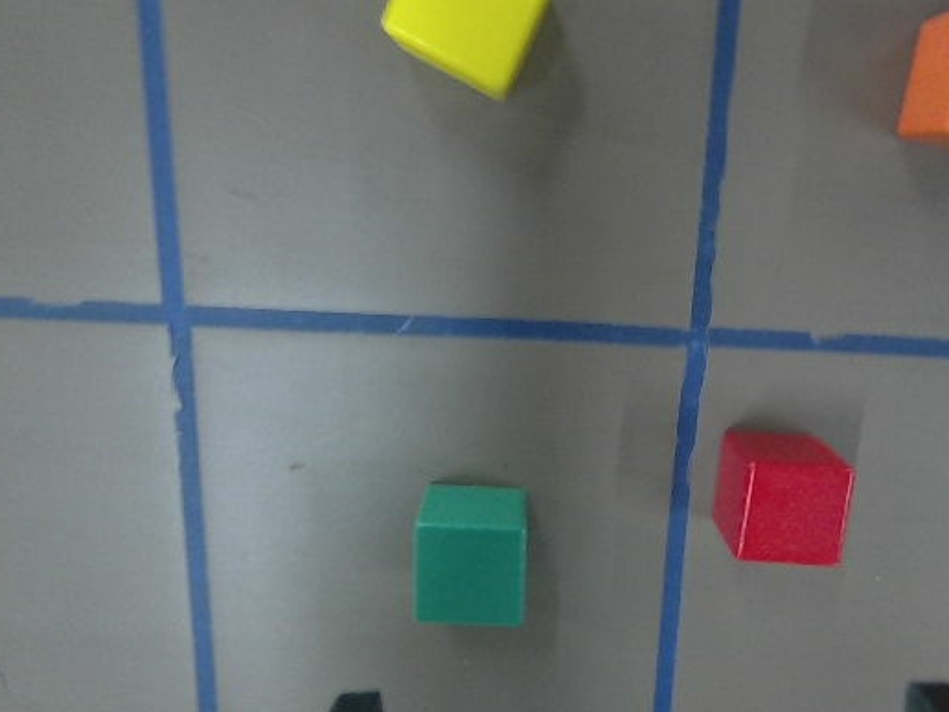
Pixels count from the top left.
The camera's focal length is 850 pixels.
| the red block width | 6.9 centimeters. |
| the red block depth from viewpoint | 41.4 centimeters. |
